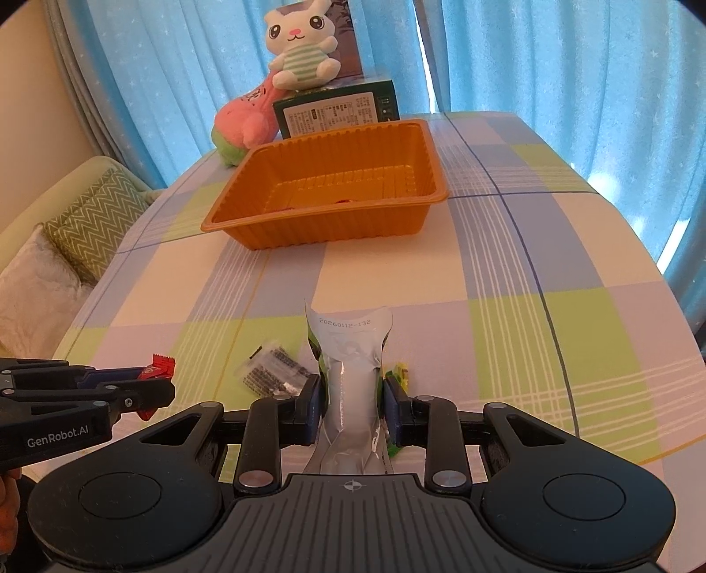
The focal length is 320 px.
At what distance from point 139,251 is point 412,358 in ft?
1.581

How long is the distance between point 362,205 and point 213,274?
0.205 metres

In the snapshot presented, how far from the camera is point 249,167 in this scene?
43.6 cm

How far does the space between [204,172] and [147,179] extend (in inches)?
36.17

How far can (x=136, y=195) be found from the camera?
41.12 inches

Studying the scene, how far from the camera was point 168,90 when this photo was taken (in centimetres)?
88.8

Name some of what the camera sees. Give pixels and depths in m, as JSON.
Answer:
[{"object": "white striped plush", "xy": [304, 49], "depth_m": 0.420}, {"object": "zigzag cushion", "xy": [93, 220], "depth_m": 0.907}, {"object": "silver-backed green snack pouch", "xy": [351, 374], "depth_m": 0.130}]

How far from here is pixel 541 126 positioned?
2.099ft

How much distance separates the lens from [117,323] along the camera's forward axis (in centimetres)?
36.3

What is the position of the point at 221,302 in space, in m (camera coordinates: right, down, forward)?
(-0.143, -0.003, 0.344)

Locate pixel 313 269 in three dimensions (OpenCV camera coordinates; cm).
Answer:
(-4.1, -3.8, 35.0)

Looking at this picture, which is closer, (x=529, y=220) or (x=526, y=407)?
(x=526, y=407)

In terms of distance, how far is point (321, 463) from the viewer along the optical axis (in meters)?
0.104

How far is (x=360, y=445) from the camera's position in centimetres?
11.2

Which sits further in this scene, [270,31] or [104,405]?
[270,31]

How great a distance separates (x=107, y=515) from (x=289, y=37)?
1.995 ft

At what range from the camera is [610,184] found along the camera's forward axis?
0.650 meters
